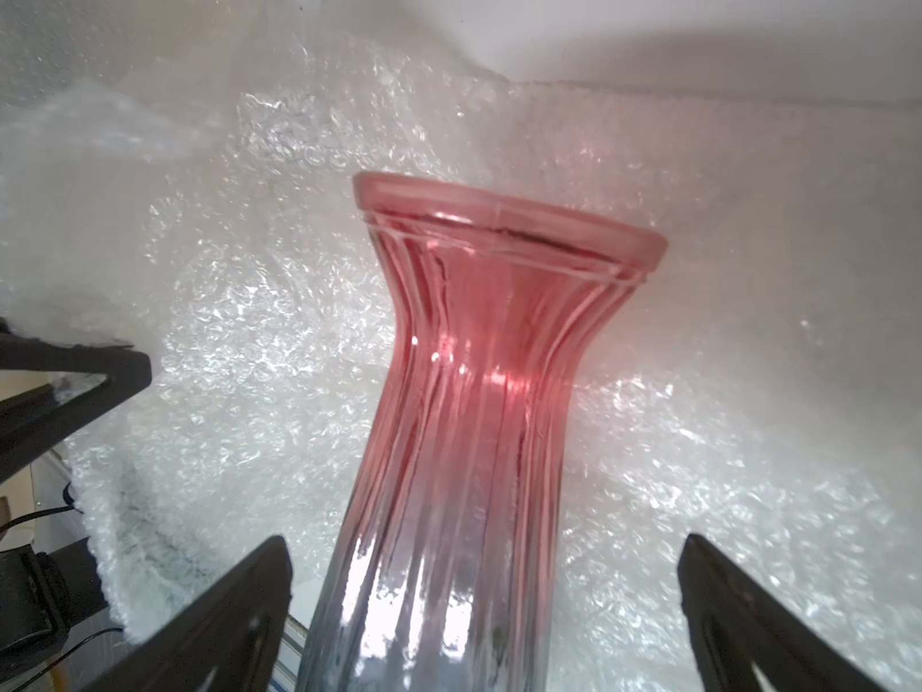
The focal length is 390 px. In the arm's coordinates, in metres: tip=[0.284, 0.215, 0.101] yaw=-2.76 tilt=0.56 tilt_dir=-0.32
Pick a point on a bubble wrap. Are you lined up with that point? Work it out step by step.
Bubble wrap: pixel (797, 399)
Spot straight below the gripper: (563, 438)
Error right in the image ≈ 0.082 m
Error up in the image ≈ 0.026 m
Image right, in the arm's axes = (cos(yaw), sin(yaw)) = (cos(-2.76), sin(-2.76)) = (-0.928, -0.372)
Image up, in the arm's axes = (-sin(yaw), cos(yaw)) = (0.372, -0.928)
Move = error right · image right + error up · image up = 0.082 · (-0.928, -0.372) + 0.026 · (0.372, -0.928) = (-0.066, -0.055) m
New position = tip + move = (0.284, 0.215) + (-0.066, -0.055) = (0.218, 0.160) m
Length of the move = √((-0.066)² + (-0.055)²) = 0.086 m
Lined up (within 0.02 m)? 0.086 ≥ 0.02, so no
